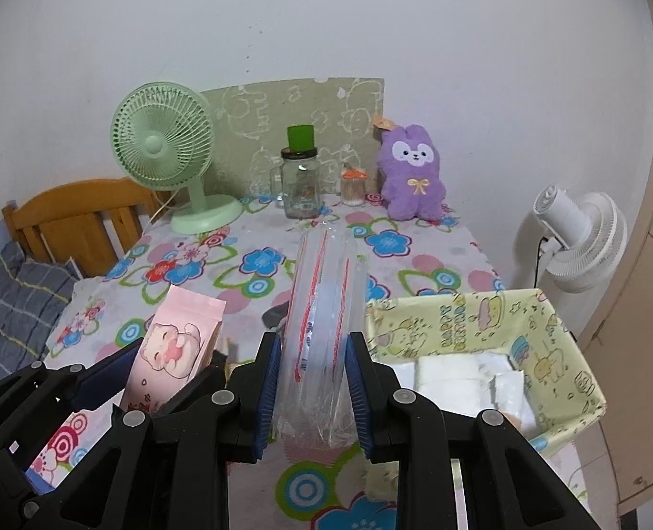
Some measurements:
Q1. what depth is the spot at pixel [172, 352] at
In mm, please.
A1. about 119 mm

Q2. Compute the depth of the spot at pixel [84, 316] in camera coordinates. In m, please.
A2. about 0.361 m

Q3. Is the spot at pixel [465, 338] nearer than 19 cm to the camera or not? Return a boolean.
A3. false

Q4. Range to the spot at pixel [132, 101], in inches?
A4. about 14.6 in

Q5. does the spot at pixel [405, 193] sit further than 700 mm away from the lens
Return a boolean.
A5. false

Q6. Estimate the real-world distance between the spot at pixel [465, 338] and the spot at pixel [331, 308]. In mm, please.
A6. about 209 mm

